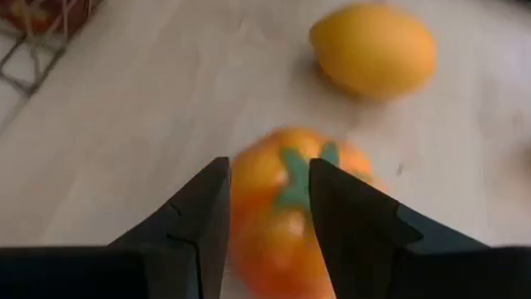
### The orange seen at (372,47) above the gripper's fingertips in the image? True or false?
True.

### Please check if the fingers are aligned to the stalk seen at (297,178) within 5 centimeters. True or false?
true

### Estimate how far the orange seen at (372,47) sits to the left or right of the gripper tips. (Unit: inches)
Centering the tool tip on the orange seen at (372,47) calls for a sideways translation of 2.7 inches right.

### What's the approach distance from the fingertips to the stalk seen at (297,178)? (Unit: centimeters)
Moving straight along its axis, the tool tip reaches the level of the stalk seen at (297,178) after 2.6 centimeters.

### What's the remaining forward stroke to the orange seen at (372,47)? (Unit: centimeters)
Along where the gripper points, the separation between its tips and the orange seen at (372,47) is 11.1 centimeters.

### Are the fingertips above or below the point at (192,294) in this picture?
In the picture, the fingertips are above the point at (192,294).

